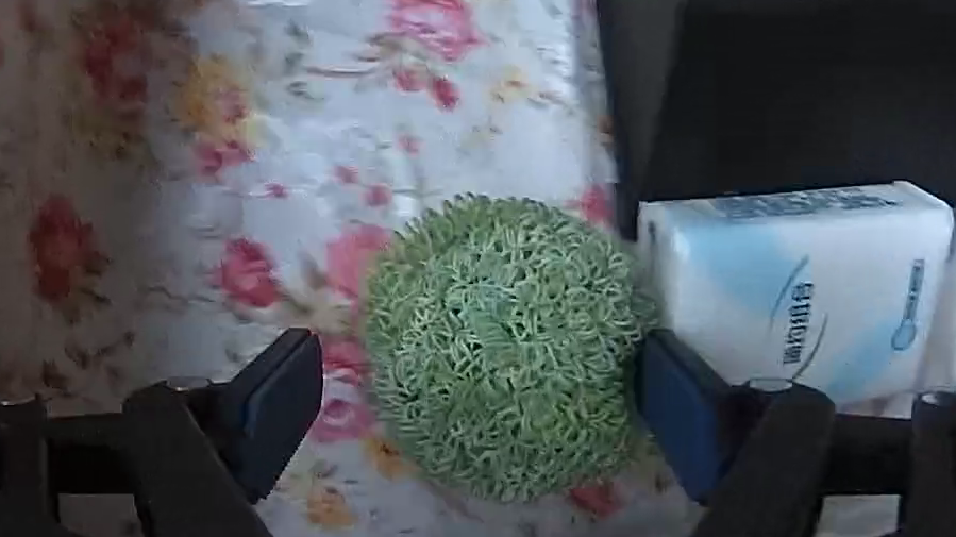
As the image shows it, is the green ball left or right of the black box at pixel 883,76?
left

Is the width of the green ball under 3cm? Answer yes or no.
no

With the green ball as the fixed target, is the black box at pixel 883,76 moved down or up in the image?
down

